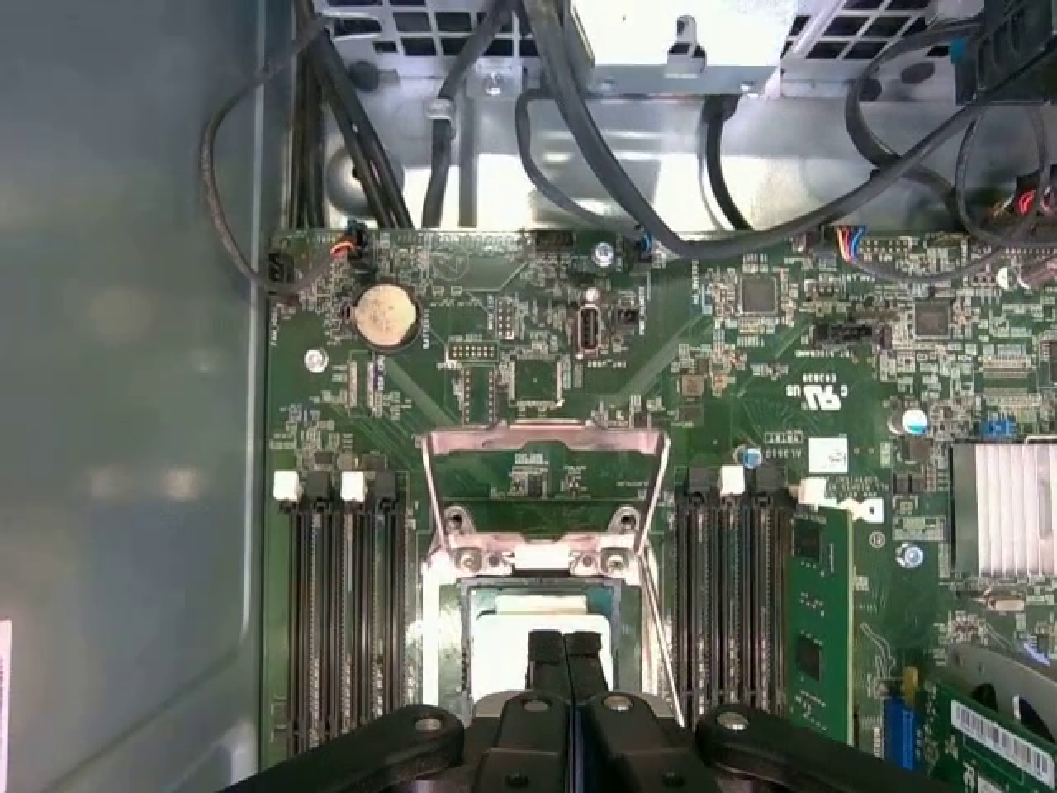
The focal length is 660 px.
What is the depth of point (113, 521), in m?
0.138
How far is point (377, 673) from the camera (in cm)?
20.9
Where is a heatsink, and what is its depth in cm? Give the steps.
Location: (1003, 483)
Opposite edges: (1004, 445), (1004, 577)
Span in the image = 577 − 445 = 132 px
Real span ≈ 4.1 cm
Distance from the camera = focal length × real span ÷ span in the image = 660 × 4.1 ÷ 132 = 20.5 cm
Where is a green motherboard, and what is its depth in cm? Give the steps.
Location: (805, 392)
Opposite edges: (271, 498), (953, 498)
Span in the image = 953 − 271 = 682 px
Real span ≈ 21.8 cm
Distance from the camera = focal length × real span ÷ span in the image = 660 × 21.8 ÷ 682 = 21.1 cm
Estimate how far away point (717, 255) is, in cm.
20.7
